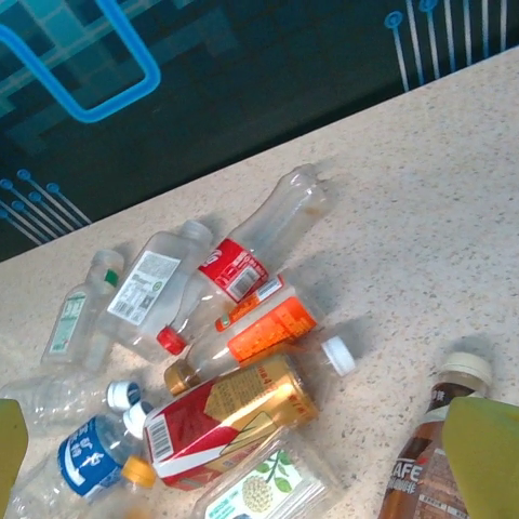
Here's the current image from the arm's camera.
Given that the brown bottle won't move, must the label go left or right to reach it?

Right

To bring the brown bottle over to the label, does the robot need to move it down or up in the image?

Up

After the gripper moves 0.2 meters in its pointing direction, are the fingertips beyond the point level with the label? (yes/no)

No

